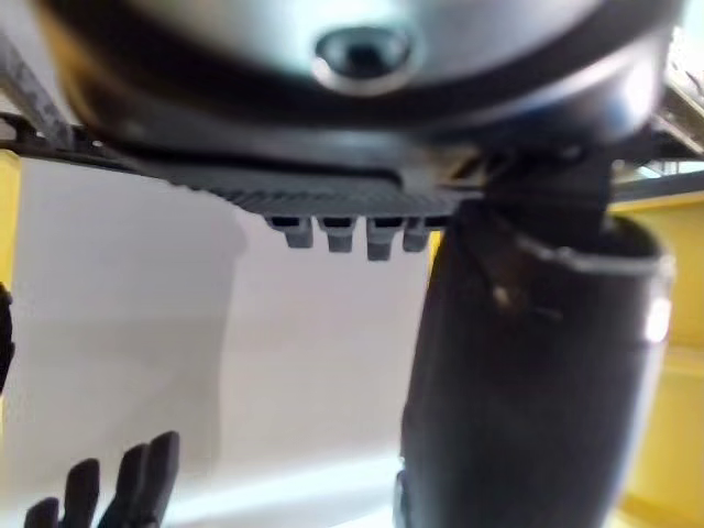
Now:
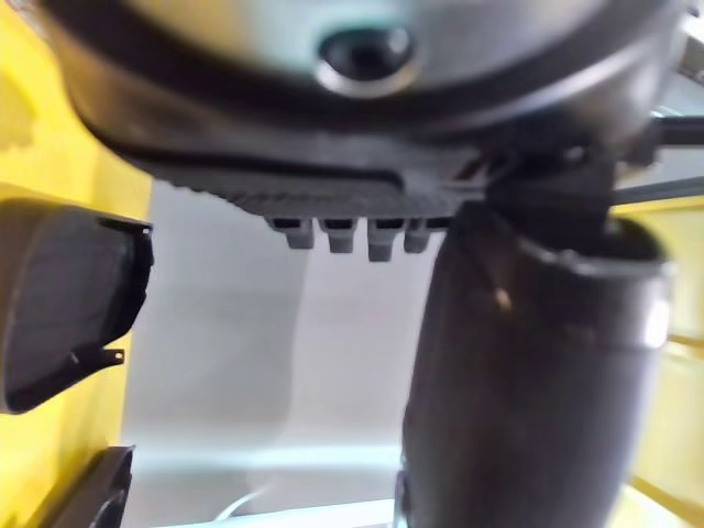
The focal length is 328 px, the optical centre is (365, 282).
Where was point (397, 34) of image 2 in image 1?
moved
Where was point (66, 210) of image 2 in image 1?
out of view
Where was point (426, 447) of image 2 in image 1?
on the gripper
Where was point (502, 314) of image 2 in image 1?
on the gripper
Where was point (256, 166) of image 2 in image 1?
on the gripper
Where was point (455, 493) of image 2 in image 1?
on the gripper
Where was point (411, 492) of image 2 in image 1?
on the gripper
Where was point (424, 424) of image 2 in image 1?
on the gripper
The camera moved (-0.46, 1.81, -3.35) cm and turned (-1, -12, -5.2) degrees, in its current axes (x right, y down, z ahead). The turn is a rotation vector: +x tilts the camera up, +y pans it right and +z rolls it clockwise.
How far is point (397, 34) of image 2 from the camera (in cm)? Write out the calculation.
In image 1: it moved, so can't triangulate
Depth by eye ≈ 4.0 cm
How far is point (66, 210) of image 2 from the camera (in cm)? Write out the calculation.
In image 1: out of view, so can't triangulate
Depth by eye ≈ 21.3 cm
